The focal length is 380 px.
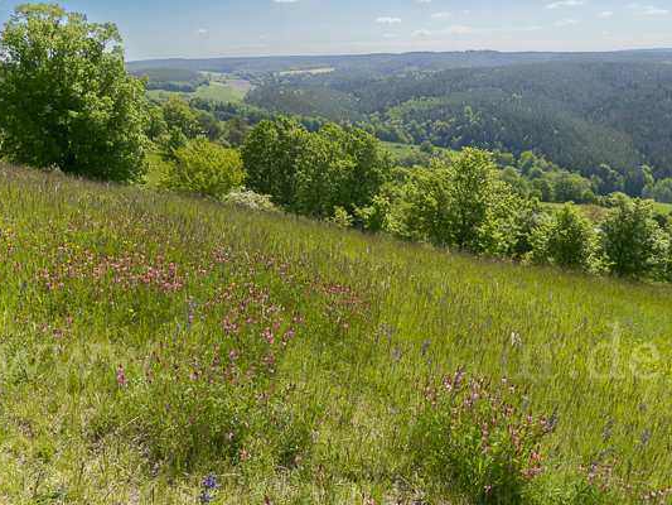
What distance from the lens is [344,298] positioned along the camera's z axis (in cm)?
458

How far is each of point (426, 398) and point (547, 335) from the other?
3.11 meters

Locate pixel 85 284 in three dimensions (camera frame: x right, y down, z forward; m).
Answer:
(-2.46, 0.31, 3.69)

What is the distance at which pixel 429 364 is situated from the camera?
356cm

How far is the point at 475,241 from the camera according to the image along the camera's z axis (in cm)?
2953

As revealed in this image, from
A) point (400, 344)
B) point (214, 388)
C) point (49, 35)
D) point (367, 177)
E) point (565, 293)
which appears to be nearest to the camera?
point (214, 388)

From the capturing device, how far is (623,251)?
117 ft

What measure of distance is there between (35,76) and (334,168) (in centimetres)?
2749

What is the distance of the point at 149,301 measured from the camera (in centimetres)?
358

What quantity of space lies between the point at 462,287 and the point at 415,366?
350 cm

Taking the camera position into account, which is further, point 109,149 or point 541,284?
point 109,149

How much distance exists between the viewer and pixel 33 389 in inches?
101

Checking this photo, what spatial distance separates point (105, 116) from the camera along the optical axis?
20.1 m

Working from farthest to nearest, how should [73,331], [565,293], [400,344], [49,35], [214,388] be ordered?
[49,35] > [565,293] > [400,344] > [73,331] > [214,388]

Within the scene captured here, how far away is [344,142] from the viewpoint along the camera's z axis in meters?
43.6

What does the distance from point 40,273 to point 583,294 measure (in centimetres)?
908

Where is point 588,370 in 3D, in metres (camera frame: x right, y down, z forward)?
(2.75, 1.29, 4.28)

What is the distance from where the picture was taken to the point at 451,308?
17.2 feet

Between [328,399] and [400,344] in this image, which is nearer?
[328,399]

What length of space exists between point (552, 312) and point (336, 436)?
4957 millimetres

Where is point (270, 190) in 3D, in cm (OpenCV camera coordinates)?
(-917, -871, 5332)

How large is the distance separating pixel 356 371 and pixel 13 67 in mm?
24973

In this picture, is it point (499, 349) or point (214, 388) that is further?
point (499, 349)
